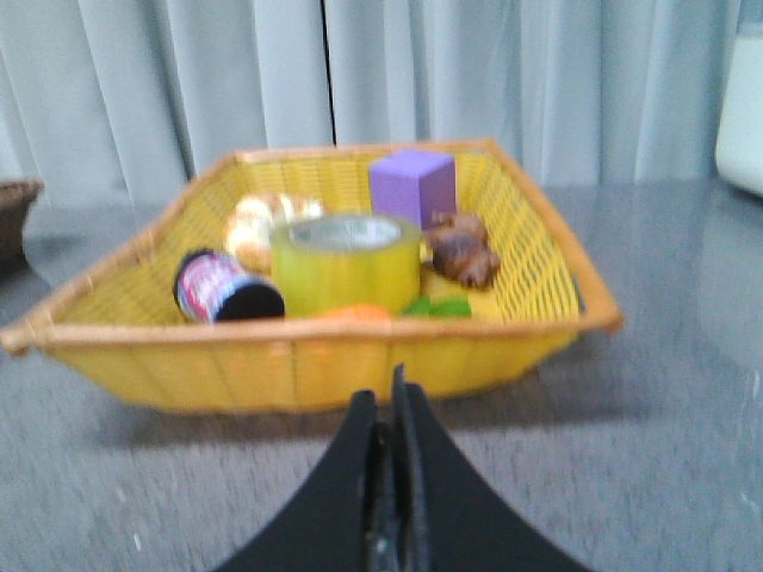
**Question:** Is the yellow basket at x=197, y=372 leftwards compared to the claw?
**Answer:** Yes.

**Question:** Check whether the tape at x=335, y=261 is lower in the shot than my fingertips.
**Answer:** No.

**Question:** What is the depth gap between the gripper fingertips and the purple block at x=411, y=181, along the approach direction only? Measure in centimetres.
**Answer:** 41.6 centimetres.

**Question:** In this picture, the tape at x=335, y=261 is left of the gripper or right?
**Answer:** Left.

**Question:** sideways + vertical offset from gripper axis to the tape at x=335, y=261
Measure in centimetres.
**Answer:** 3.3 centimetres left / 5.6 centimetres down.

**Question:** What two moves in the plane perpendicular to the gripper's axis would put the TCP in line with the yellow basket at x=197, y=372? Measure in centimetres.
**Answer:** 9.2 centimetres left / 7.4 centimetres down.

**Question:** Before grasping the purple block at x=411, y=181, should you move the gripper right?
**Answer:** Yes.

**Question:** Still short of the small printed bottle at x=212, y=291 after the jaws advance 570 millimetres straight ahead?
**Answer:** No.

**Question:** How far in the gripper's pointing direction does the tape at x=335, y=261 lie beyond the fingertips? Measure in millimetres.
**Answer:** 261 millimetres.

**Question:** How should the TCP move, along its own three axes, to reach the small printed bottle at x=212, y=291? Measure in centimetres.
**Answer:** 10.5 centimetres left / 6.6 centimetres down / 23.3 centimetres forward.

